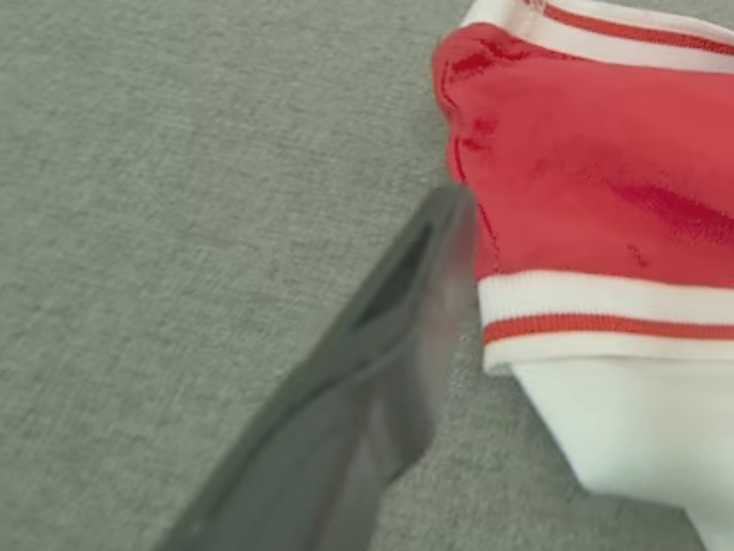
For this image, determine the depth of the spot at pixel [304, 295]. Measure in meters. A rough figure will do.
approx. 0.18 m

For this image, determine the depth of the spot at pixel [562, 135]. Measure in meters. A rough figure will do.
approx. 0.18 m

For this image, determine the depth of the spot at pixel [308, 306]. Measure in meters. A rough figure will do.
approx. 0.18 m

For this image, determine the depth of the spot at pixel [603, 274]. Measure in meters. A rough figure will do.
approx. 0.17 m

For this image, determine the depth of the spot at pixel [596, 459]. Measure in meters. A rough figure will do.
approx. 0.15 m

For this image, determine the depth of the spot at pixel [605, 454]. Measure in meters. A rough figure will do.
approx. 0.15 m

